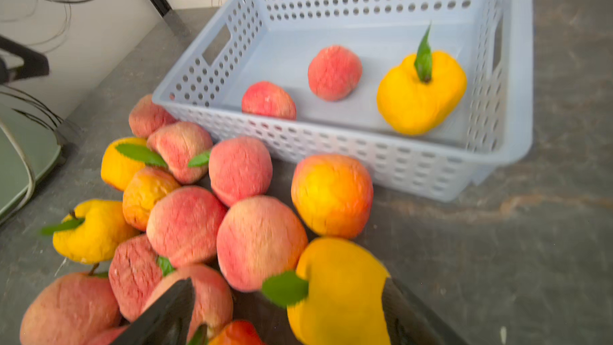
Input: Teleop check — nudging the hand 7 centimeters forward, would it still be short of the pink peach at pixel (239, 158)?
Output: yes
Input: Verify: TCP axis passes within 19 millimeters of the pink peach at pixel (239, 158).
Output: no
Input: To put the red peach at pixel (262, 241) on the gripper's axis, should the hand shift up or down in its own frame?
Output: down
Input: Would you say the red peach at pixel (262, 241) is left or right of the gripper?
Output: left
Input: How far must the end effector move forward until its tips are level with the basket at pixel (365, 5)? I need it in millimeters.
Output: 313 millimeters
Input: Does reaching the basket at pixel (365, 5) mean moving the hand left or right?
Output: right
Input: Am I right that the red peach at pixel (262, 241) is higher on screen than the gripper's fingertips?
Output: yes
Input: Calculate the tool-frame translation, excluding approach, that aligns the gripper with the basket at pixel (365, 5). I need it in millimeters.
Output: 106 millimeters right and 128 millimeters up
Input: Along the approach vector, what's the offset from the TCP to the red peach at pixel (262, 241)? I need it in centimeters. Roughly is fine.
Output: 6 centimeters
